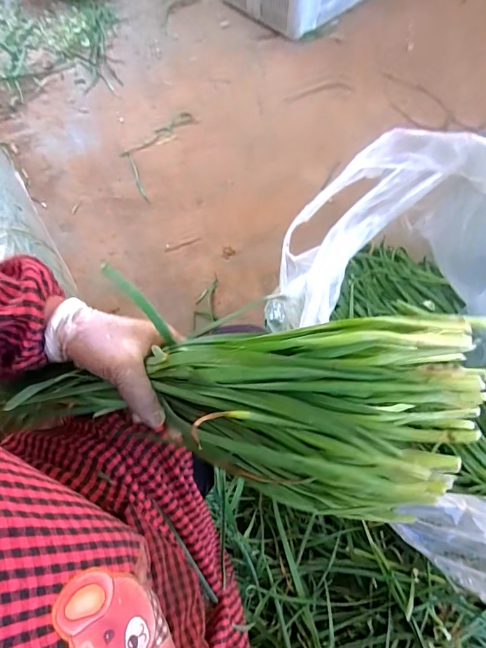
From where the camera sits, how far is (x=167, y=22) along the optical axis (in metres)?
1.629

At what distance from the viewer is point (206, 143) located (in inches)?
52.70

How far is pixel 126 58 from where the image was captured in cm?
154.7

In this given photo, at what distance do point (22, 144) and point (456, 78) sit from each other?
136.9cm

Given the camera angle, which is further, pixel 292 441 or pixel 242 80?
pixel 242 80

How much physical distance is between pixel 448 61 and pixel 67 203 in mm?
1310

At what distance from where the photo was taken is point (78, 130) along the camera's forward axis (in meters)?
1.347

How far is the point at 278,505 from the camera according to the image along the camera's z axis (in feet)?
2.203

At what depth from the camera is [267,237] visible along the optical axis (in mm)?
1142

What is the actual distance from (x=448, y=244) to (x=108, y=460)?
64.3cm

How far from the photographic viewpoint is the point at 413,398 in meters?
0.285

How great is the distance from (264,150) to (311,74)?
0.988 feet

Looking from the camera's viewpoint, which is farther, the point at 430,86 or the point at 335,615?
the point at 430,86

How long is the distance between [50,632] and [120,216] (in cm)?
111.6

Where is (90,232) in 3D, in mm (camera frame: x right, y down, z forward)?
(-411, -206, 1134)

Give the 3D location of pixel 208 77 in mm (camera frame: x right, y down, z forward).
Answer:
(-128, -720, 1527)

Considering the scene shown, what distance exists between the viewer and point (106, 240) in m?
1.129

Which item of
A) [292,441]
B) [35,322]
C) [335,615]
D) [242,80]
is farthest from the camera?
[242,80]

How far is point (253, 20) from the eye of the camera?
5.300 ft

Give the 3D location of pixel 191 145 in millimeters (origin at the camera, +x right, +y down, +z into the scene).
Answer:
(-163, -464, 1331)

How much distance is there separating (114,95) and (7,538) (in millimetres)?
1469

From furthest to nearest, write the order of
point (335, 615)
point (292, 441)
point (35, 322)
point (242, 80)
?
1. point (242, 80)
2. point (335, 615)
3. point (35, 322)
4. point (292, 441)
